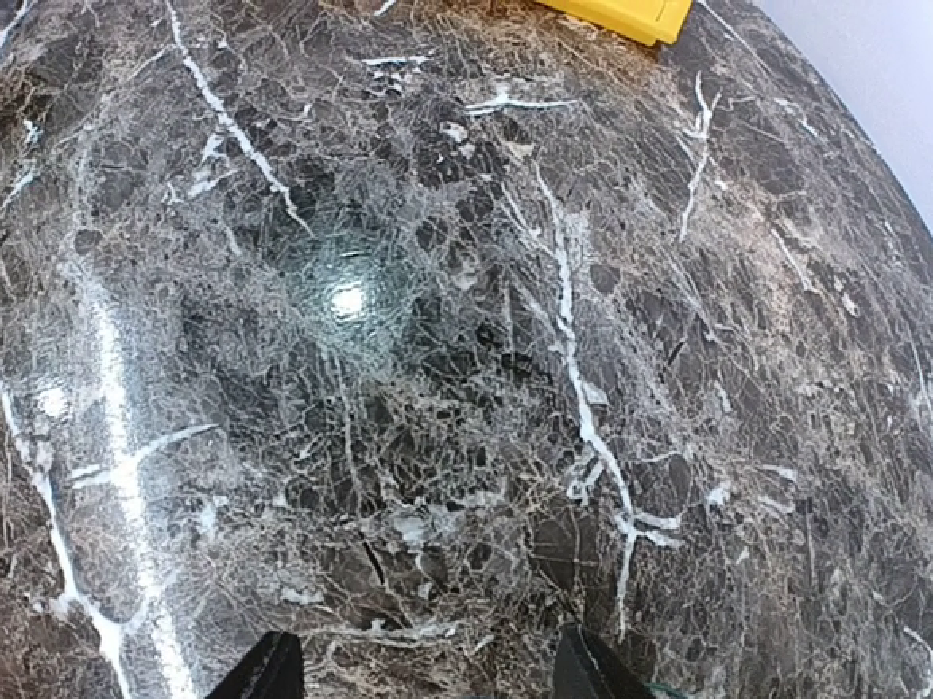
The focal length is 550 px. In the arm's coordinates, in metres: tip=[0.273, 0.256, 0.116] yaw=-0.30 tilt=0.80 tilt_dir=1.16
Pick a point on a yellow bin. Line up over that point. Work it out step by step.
Yellow bin: at (652, 23)
Where the gripper would land: (400, 615)
Error right in the picture ≈ 0.154 m
Error up in the picture ≈ 0.329 m
Picture right, in the arm's axes = (cos(yaw), sin(yaw)) = (cos(-0.30), sin(-0.30)) = (0.955, -0.296)
Picture up, in the arm's axes = (-sin(yaw), cos(yaw)) = (0.296, 0.955)
Move = error right × picture right + error up × picture up = 0.154 × (0.955, -0.296) + 0.329 × (0.296, 0.955) = (0.244, 0.269) m
Target = tip + move = (0.273, 0.256) + (0.244, 0.269) = (0.517, 0.525) m
Distance to move = √(0.244² + 0.269²) = 0.363 m
Lined up to begin with (within 0.02 m)? 0.363 ≥ 0.02, so no
